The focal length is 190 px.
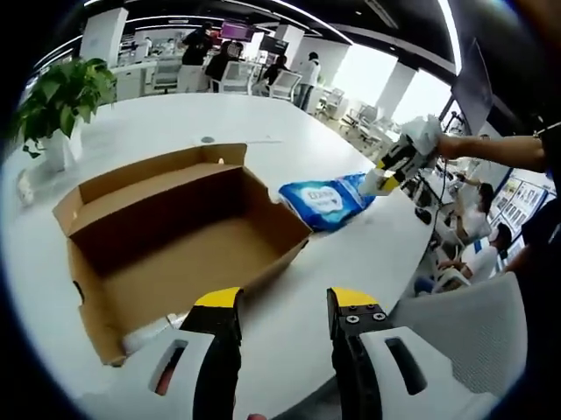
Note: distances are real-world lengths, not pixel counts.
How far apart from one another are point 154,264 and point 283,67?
10.929 ft

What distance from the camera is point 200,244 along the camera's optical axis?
25.9 centimetres

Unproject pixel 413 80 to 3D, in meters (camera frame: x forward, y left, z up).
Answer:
(3.088, -3.277, 3.324)

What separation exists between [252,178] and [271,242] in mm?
109

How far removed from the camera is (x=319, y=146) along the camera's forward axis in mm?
685

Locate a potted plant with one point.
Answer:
[61, 100]

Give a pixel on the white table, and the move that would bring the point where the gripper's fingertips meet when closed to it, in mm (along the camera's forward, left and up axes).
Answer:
[288,140], offset (506, -8, 294)

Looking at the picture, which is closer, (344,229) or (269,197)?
(269,197)

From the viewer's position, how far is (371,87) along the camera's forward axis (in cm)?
391.7

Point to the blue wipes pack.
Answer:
(326, 199)

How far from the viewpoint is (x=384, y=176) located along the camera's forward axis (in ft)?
1.138

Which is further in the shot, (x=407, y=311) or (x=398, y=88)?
(x=398, y=88)

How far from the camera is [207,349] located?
0.048 m

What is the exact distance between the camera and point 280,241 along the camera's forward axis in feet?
0.944

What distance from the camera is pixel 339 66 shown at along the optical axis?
4091mm

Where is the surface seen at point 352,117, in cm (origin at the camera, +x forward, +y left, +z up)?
(399.6, -162.5, 225.6)

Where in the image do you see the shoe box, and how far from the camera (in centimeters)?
(175,236), 25.0 centimeters

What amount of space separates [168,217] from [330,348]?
30.3cm

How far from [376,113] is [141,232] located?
4560 mm

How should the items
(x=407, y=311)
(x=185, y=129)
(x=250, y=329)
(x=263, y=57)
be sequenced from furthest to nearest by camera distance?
(x=263, y=57), (x=185, y=129), (x=407, y=311), (x=250, y=329)

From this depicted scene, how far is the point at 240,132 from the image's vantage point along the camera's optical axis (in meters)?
0.558
